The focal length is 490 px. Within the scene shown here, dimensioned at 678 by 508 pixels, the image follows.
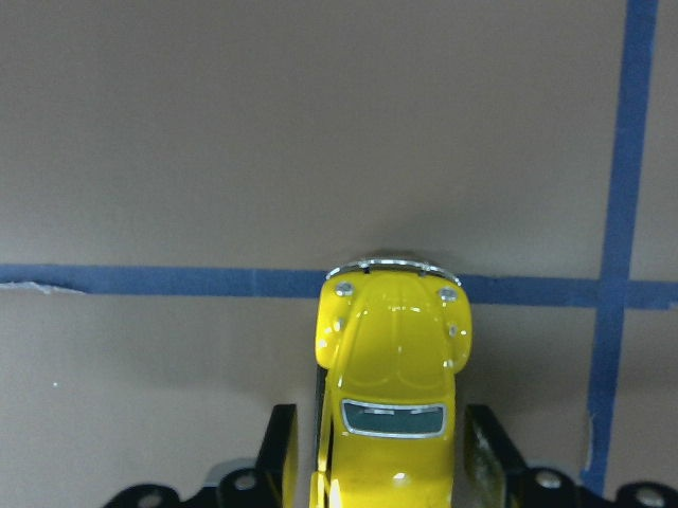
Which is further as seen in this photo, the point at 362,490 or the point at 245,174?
the point at 245,174

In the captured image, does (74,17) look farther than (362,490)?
Yes

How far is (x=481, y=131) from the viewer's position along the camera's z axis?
16.1 centimetres

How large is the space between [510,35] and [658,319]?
109 millimetres

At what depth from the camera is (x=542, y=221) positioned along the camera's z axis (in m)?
0.165

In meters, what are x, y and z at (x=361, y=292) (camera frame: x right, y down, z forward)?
(0.006, 0.011, 0.145)

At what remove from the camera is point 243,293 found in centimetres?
16.8

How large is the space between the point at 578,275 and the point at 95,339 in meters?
0.168

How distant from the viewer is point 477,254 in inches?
6.56

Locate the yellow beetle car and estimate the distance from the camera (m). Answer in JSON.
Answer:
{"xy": [390, 359], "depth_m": 0.138}

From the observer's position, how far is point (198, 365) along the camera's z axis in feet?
0.564

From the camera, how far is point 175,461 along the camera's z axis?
0.177m

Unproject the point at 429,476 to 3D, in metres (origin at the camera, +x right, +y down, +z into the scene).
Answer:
(0.020, 0.050, 0.112)

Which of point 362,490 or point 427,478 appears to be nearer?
point 427,478

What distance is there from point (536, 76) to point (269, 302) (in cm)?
11.5

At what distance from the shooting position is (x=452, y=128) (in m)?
0.161

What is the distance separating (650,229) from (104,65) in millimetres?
188

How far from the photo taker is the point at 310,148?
162mm
